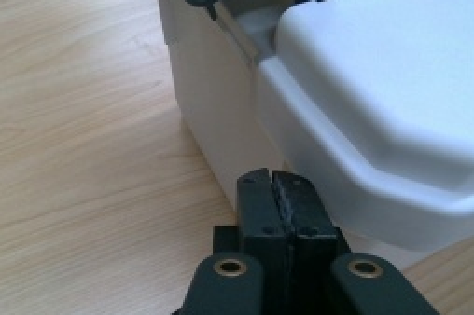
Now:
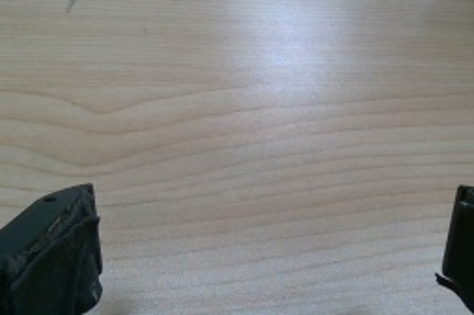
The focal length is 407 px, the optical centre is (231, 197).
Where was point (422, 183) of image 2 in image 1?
out of view
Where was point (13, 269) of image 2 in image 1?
on the gripper
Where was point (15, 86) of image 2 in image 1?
out of view
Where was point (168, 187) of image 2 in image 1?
out of view
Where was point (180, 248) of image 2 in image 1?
out of view
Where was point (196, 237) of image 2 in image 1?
out of view
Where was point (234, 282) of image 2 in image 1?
out of view
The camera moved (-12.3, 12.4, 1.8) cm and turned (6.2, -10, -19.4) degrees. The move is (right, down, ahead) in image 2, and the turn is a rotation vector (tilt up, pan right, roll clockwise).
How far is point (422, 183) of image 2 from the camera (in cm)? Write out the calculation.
Same point in image 1: out of view, so can't triangulate
Depth ≈ 14.2 cm
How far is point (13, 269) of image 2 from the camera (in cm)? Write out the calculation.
Same point in image 1: it moves with the camera, so can't triangulate
Depth ≈ 6.1 cm
